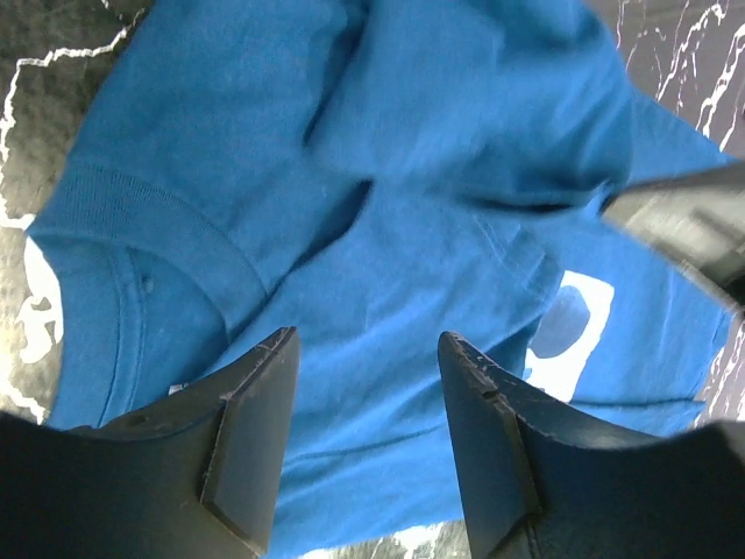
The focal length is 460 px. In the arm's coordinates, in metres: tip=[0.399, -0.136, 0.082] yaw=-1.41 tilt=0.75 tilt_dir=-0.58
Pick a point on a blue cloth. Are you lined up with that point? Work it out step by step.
Blue cloth: at (330, 168)
Spot straight below the gripper: (292, 286)
Error right in the picture ≈ 0.019 m
Error up in the picture ≈ 0.050 m
Picture right, in the arm's axes = (cos(yaw), sin(yaw)) = (cos(-1.41), sin(-1.41)) = (0.160, -0.987)
Picture up, in the arm's axes = (-sin(yaw), cos(yaw)) = (0.987, 0.160)
Move = error right × picture right + error up × picture up = 0.019 × (0.160, -0.987) + 0.050 × (0.987, 0.160) = (0.052, -0.011) m
Goal = tip + move = (0.399, -0.136) + (0.052, -0.011) = (0.451, -0.147) m
Distance to move = √(0.052² + (-0.011)²) = 0.053 m
Lined up (within 0.02 m)? 0.053 ≥ 0.02, so no
